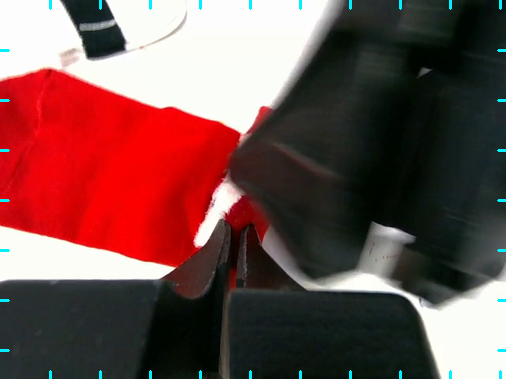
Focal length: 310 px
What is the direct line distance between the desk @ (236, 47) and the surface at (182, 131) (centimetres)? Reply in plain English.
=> The 3D distance between the desk @ (236, 47) and the surface at (182, 131) comes to 5.7 cm.
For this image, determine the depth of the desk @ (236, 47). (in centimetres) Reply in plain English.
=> Along the camera's viewing axis, the desk @ (236, 47) is 17.4 cm out.
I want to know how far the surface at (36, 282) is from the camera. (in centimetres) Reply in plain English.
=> Seen from the camera, the surface at (36, 282) lies at a depth of 3.4 cm.
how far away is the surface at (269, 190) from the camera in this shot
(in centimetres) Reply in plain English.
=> From where the picture was taken, the surface at (269, 190) is about 10.7 cm away.
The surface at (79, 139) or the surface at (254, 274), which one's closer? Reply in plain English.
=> Out of the surface at (254, 274) and the surface at (79, 139), closest to the camera is the surface at (254, 274).
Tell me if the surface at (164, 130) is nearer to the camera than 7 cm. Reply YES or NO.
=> NO
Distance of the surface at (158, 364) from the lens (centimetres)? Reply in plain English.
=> From where the picture was taken, the surface at (158, 364) is about 3.7 cm away.
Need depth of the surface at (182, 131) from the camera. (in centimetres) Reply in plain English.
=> By my estimate, the surface at (182, 131) is 16.6 cm from the camera.
